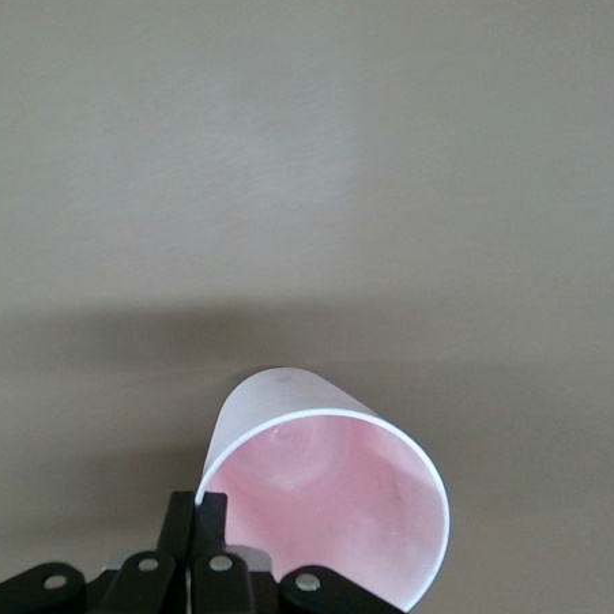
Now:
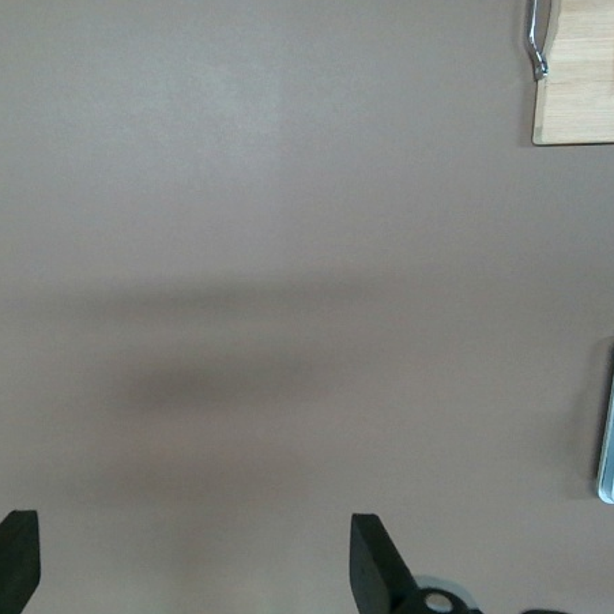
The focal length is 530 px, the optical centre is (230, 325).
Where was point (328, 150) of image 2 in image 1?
[455, 236]
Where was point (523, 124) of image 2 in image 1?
out of view
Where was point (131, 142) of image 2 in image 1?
[29, 223]
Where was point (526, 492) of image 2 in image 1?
out of view
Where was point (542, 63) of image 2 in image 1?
out of view
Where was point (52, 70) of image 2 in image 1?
out of view
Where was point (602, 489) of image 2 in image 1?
out of view
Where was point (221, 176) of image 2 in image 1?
[225, 292]
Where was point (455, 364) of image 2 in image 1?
out of view
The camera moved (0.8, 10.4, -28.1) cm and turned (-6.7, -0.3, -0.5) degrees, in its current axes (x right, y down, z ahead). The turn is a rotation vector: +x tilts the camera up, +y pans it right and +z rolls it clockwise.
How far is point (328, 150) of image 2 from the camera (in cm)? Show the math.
Same point in image 1: (455, 236)
Lens distortion: small
Corrected for the turn = (455, 236) rotated by (6.7, 0.3, 0.5) degrees = (465, 172)
Parallax in x = 465 − 328 = 137 px
Pixels from centre = 465 − 230 = 235 px
Depth = (focal length × move right − pixels from centre × move ahead) ÷ parallax = (530 × 0.8 − 235 × (-28.1)) ÷ 137 = (424 − (-6603.5)) ÷ 137 = 7027.5 ÷ 137 = 51.3 cm
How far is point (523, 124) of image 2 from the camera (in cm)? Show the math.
Same point in image 1: out of view, so can't triangulate
Depth ≈ 51.4 cm
